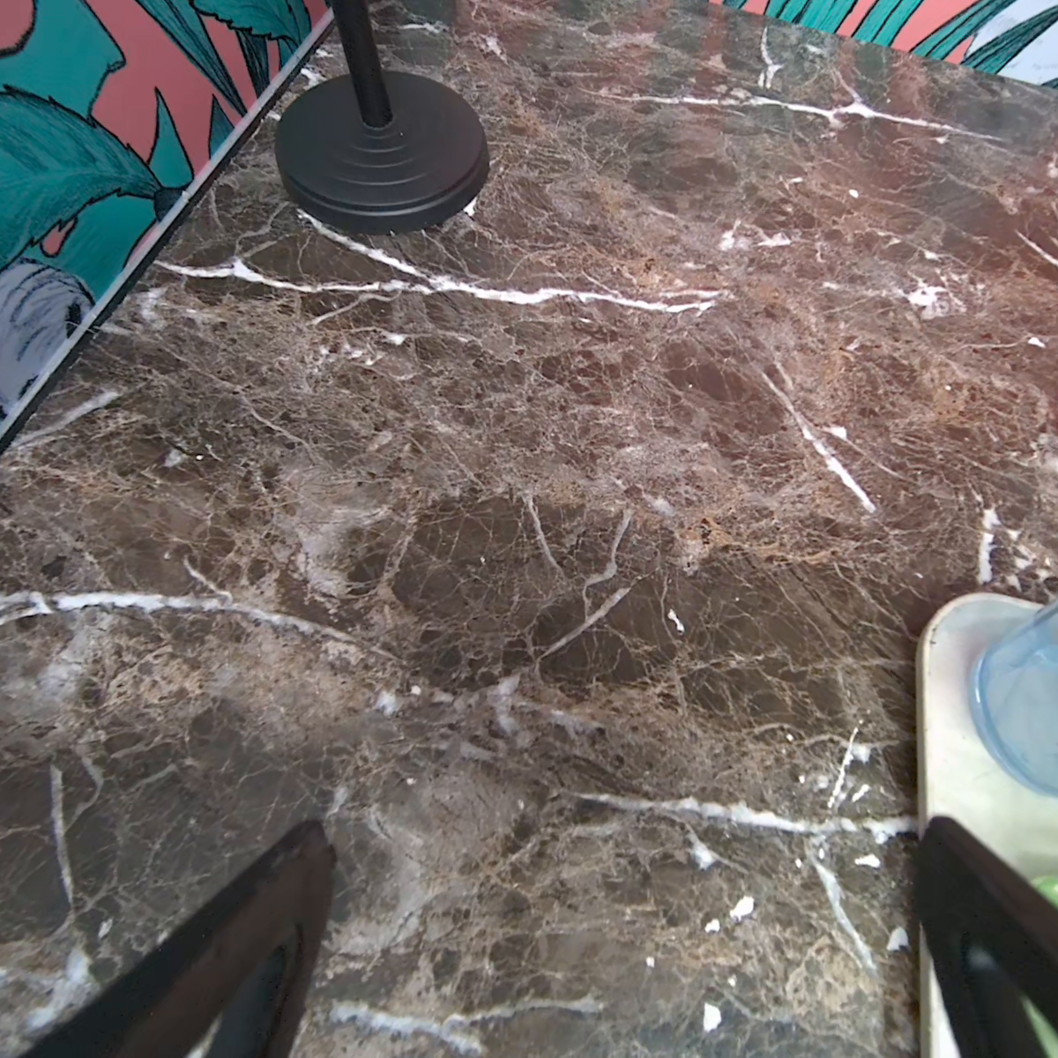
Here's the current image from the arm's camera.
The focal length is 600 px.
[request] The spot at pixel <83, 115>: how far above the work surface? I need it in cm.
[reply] 2.0 cm
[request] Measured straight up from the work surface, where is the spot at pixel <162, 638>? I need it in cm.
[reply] 0.0 cm
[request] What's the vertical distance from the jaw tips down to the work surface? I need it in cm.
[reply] 12.9 cm
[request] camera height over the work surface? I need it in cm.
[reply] 23.5 cm
